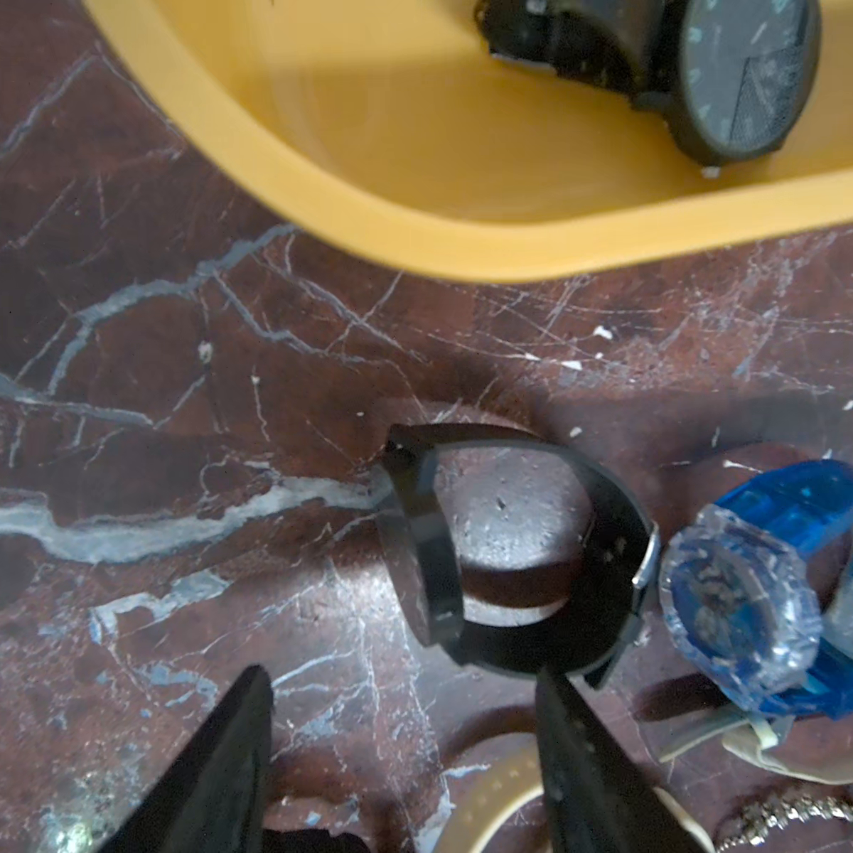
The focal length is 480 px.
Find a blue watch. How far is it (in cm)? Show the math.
Location: (797, 662)
Edges: (784, 715), (815, 461)
Apparent size = √((815 - 784)² + (715 - 461)²) = 256 px
Physical size ≈ 6.5 cm
Depth = focal length × physical size / apparent size = 480 × 6.5 / 256 = 12.2 cm
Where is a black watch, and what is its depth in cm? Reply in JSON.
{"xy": [574, 641], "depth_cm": 12.5}
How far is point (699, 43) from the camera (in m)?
0.10
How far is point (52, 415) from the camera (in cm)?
11.4
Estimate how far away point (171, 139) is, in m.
0.11
